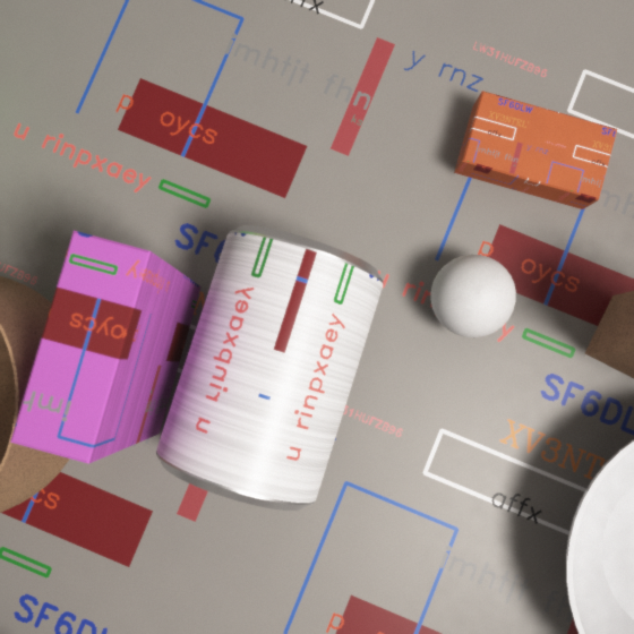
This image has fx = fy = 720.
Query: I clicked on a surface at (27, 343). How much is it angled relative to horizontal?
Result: ~90 deg.
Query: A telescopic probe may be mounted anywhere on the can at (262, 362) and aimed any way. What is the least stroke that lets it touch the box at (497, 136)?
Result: ~71 millimeters.
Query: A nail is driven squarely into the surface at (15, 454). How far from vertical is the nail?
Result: ~90 deg.
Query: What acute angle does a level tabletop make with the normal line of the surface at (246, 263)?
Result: ~55 deg.
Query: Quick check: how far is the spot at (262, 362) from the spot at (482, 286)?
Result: ~108 millimeters.
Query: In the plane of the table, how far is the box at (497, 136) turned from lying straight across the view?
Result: ~16 deg.
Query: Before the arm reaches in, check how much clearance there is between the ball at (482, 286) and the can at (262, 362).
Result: ~27 millimeters.
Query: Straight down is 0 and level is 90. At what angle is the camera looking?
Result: ~4 deg.
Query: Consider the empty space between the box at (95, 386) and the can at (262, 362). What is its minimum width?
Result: ~8 millimeters.
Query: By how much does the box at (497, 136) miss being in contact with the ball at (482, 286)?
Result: ~42 millimeters.
